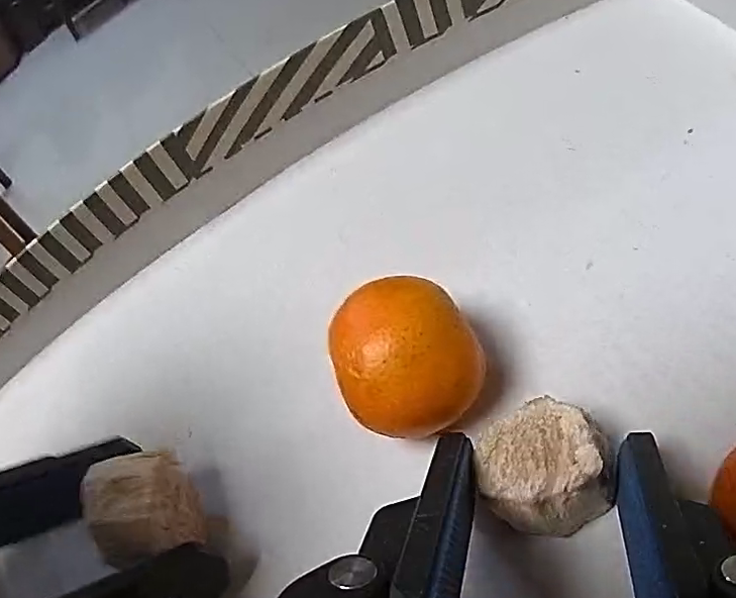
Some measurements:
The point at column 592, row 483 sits 105 mm from the camera.
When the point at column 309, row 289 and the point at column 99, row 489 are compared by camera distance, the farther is the point at column 309, row 289.
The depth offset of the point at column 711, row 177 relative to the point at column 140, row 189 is -36 mm.
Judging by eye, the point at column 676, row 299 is 133 mm from the camera.
